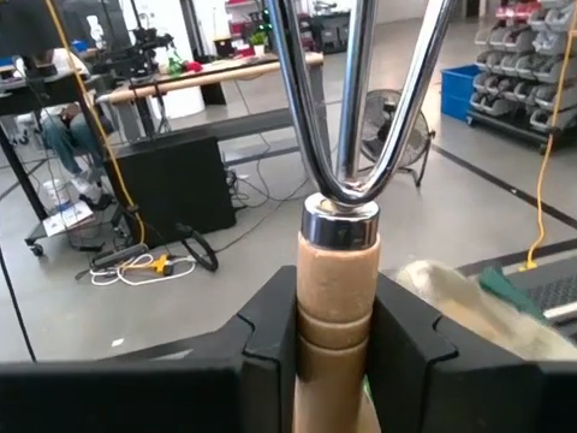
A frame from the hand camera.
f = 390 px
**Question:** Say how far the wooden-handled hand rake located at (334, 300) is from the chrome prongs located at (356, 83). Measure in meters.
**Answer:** Somewhere around 0.04 m.

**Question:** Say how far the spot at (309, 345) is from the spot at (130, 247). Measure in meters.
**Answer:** Somewhere around 2.31 m.

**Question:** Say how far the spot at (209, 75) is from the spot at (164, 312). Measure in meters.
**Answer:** Somewhere around 1.36 m.

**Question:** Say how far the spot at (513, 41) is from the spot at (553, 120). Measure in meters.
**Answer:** Somewhere around 0.75 m.

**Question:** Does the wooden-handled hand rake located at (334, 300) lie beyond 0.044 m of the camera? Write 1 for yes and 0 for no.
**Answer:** 1

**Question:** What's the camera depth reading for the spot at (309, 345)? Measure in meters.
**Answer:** The depth is 0.08 m.

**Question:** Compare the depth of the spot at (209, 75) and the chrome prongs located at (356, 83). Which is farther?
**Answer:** The spot at (209, 75), I'd say.

